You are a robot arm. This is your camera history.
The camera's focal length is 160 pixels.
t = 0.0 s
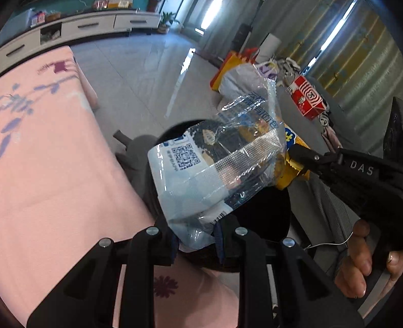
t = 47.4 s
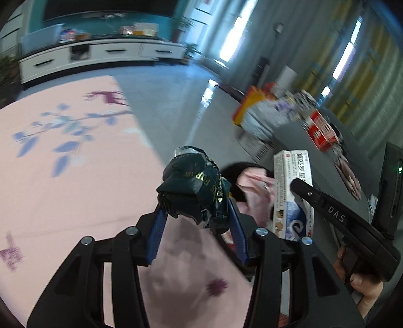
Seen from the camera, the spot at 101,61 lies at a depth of 1.162 metres.
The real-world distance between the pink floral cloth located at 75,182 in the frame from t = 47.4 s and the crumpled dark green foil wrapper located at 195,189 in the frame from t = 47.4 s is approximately 0.182 metres.
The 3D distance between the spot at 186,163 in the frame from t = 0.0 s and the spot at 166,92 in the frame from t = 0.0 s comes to 0.982 metres.
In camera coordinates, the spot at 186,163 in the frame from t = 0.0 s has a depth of 0.090 metres.
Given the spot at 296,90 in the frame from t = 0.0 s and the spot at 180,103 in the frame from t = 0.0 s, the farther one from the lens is the spot at 180,103 in the frame from t = 0.0 s.
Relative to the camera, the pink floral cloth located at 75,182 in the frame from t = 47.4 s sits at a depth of 0.162 metres.
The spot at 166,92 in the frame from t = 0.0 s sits 0.926 metres from the camera.
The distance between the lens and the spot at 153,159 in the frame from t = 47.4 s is 0.238 metres.
